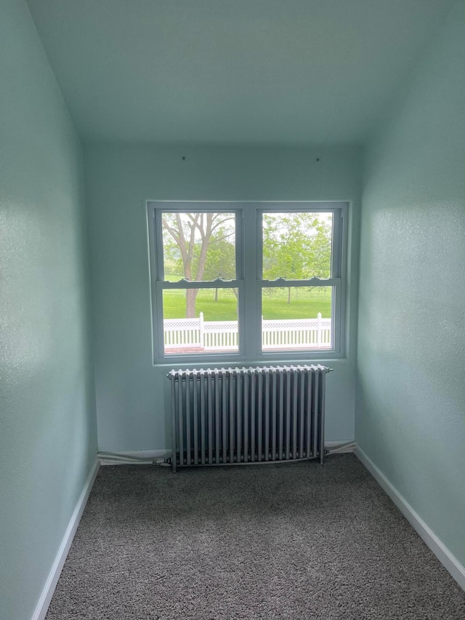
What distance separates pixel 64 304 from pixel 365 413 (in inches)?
92.6

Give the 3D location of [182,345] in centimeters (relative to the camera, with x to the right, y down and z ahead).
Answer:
(-42, 30, 289)

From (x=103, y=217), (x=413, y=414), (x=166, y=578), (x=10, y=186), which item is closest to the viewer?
(x=10, y=186)

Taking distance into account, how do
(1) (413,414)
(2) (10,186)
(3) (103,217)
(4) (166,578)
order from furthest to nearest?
1. (3) (103,217)
2. (1) (413,414)
3. (4) (166,578)
4. (2) (10,186)

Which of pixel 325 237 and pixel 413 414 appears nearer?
pixel 413 414

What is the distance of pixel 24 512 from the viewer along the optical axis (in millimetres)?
1400

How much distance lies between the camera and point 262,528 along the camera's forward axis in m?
2.07

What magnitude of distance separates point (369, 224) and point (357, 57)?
1090 millimetres

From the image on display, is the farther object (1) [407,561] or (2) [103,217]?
(2) [103,217]

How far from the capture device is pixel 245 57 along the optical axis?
1.92m

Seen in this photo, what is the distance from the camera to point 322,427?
8.98 feet

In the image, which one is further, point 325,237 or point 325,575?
point 325,237

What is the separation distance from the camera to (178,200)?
2.68 m

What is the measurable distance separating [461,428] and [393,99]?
2.00 m

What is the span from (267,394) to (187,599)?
1349mm

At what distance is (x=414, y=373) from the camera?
207 cm

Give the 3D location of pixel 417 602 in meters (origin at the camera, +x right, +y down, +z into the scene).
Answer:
(0.86, 1.36, 1.59)

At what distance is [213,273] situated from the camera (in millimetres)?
2832

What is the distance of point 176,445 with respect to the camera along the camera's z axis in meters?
2.69

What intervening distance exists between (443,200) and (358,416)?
1.84 m

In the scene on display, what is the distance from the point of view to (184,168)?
8.65 feet

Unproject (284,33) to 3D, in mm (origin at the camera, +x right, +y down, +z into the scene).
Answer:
(270, -1438, 1781)

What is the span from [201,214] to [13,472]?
2.13 metres
